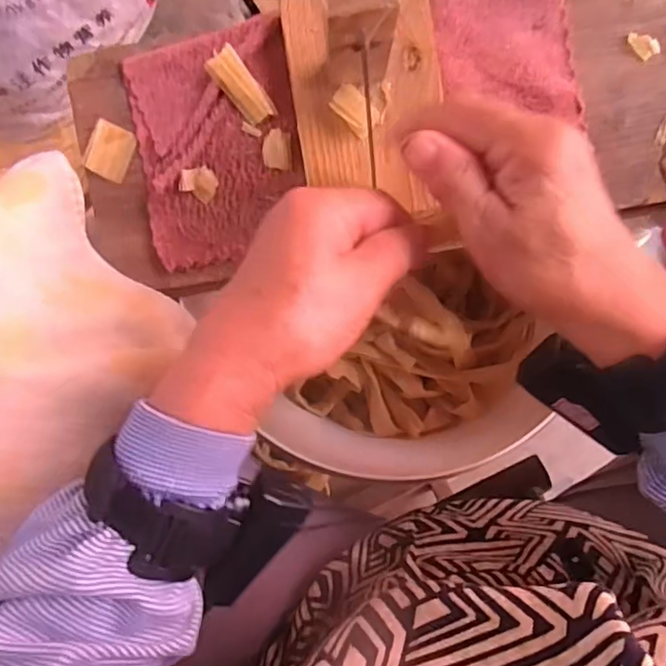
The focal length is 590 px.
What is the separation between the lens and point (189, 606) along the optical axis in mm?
261

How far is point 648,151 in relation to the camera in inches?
14.98

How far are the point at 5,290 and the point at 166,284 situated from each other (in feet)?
0.352

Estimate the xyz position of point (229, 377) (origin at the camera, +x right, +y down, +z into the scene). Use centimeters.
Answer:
(-4.1, 1.8, 23.9)

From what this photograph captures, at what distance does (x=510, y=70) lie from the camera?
0.380 m

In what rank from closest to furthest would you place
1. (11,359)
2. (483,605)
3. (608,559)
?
(483,605), (11,359), (608,559)

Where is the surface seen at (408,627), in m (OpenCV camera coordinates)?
(0.034, 0.132, 0.255)

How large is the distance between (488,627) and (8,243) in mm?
297

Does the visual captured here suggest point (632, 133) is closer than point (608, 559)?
No

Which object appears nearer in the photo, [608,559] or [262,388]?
[262,388]

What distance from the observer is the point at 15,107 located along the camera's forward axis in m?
0.608

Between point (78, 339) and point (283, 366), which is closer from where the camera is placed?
point (283, 366)

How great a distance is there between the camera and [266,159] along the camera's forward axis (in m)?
0.390

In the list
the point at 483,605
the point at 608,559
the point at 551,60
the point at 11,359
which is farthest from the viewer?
the point at 551,60

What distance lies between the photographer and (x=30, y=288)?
313mm

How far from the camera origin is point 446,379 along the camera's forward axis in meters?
0.519

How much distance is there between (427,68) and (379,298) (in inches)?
7.26

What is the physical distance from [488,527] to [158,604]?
0.640ft

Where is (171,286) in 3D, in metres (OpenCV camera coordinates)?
(-0.104, -0.029, 0.396)

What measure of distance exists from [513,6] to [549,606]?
35.0 centimetres

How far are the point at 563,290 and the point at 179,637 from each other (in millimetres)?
223

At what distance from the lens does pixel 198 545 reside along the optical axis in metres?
0.258

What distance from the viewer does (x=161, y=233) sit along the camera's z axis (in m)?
0.393
